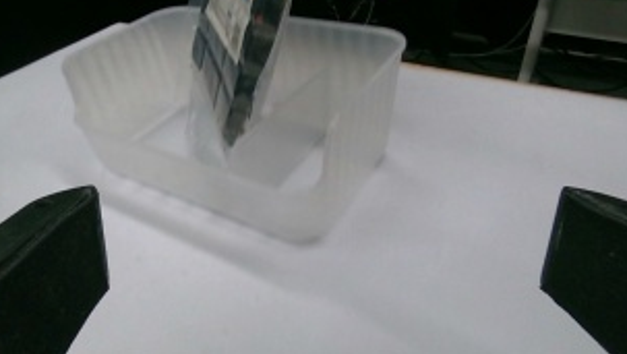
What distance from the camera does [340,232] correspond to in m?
0.296

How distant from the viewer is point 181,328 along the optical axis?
24.7 cm

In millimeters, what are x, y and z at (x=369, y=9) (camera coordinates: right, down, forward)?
(245, -747, 2035)

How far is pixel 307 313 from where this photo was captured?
251 mm

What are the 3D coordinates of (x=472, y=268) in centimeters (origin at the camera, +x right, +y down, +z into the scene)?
(9.3, 5.4, 27.0)

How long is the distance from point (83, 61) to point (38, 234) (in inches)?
12.68

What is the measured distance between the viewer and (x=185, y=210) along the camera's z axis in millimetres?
323

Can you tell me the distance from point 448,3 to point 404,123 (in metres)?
1.449

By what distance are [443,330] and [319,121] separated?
0.185 meters

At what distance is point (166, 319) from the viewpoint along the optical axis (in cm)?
25.2

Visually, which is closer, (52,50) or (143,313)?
(143,313)

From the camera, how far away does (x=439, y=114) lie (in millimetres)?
400

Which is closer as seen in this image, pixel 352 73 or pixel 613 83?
pixel 352 73

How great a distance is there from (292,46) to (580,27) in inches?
57.85

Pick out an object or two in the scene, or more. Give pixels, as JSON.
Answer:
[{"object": "blue-and-white label", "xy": [245, 7]}, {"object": "translucent plastic tub", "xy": [342, 110]}]

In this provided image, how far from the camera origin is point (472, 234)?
290 millimetres

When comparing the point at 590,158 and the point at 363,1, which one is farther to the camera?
the point at 363,1

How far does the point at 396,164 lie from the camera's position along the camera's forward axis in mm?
350
